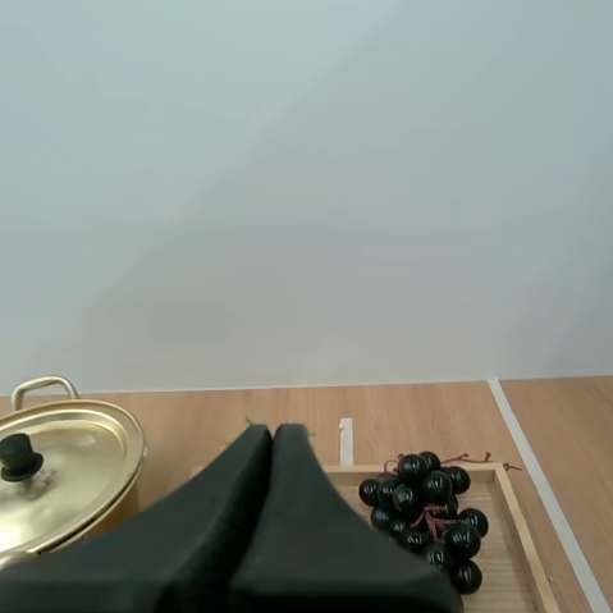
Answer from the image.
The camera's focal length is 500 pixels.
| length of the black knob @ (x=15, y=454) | 1.3 inches |
